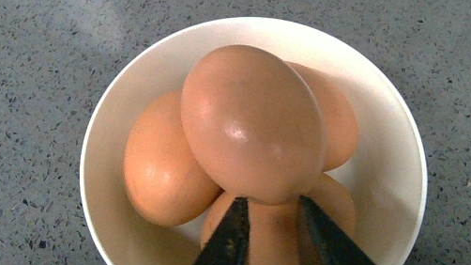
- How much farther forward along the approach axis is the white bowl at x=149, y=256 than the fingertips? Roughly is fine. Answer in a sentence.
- The forward offset of the white bowl from the gripper's fingertips along the gripper's axis is 1 cm.
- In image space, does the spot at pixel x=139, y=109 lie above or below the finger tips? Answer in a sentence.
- In the 2D image, the spot at pixel x=139, y=109 is above the finger tips.
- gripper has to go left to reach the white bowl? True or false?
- True
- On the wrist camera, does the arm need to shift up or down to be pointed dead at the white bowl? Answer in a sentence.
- In the camera picture, the jaws need to travel toward the white bowl by going down.
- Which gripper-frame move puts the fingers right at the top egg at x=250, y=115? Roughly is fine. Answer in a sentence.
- Expressed in the hand's own frame, the displacement to the top egg at x=250, y=115 is 0 cm left, 2 cm up and 1 cm forward.
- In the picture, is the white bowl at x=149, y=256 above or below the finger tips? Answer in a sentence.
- The white bowl at x=149, y=256 appears below the finger tips in the picture.
